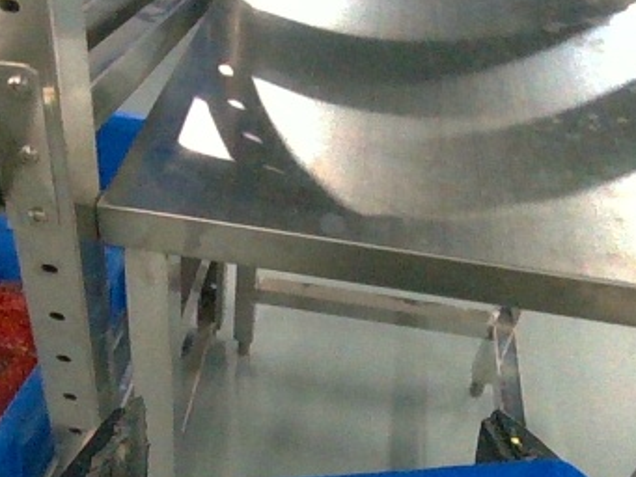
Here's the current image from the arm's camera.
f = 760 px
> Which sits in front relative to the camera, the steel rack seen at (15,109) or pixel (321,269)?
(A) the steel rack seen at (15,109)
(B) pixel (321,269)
A
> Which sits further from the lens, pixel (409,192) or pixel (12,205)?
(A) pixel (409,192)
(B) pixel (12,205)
A
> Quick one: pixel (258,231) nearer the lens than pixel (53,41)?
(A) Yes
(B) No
B
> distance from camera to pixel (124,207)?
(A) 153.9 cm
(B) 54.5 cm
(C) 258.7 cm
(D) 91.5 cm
B
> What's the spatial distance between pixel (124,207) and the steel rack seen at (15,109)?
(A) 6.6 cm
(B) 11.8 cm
B
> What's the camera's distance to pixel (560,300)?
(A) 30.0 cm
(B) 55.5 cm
B
